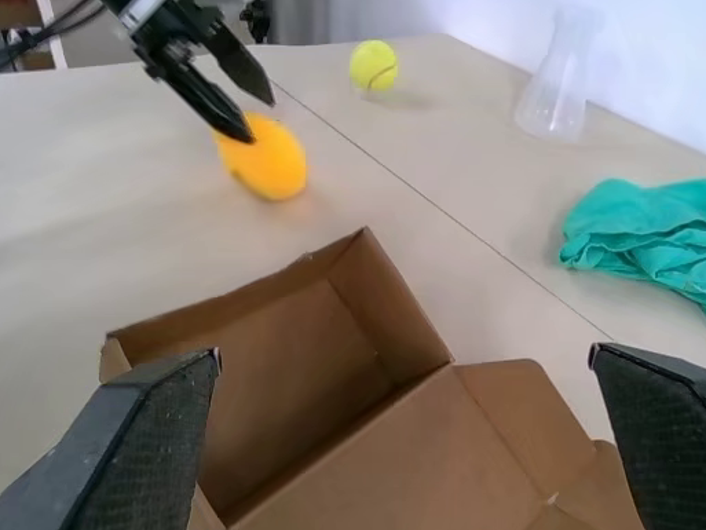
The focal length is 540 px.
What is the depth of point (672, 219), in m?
0.453
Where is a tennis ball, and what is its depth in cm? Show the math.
Location: (373, 62)
Edge pixels: (350, 66), (398, 66)
Size in pixels = 398 - 350 = 48 px
Real size ≈ 5.6 cm
Distance from the camera = focal length × real size / size in pixels = 540 × 5.6 / 48 = 63.0 cm
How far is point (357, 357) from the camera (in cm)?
31.7
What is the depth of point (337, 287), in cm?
32.0
